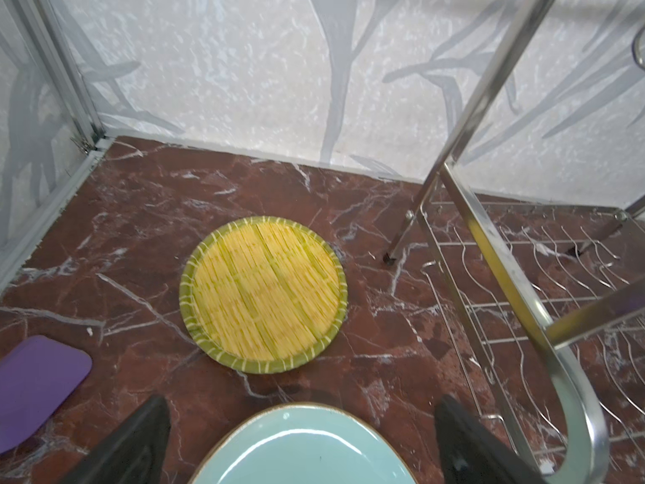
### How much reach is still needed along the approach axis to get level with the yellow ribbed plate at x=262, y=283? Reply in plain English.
Around 0.215 m to go.

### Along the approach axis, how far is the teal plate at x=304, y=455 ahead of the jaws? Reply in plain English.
0.078 m or so.

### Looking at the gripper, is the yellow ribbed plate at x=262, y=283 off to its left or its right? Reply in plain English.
Left, as far as I can tell.

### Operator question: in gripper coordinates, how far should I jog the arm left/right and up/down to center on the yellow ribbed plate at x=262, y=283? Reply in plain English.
The sideways and vertical offset from the gripper's axis to the yellow ribbed plate at x=262, y=283 is 0.045 m to the left and 0.088 m down.

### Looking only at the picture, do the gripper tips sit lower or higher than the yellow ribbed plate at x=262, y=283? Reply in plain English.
The gripper tips are lower in the picture.

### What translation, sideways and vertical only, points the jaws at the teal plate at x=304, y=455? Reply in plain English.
Move the gripper 0.002 m to the right and 0.159 m down.

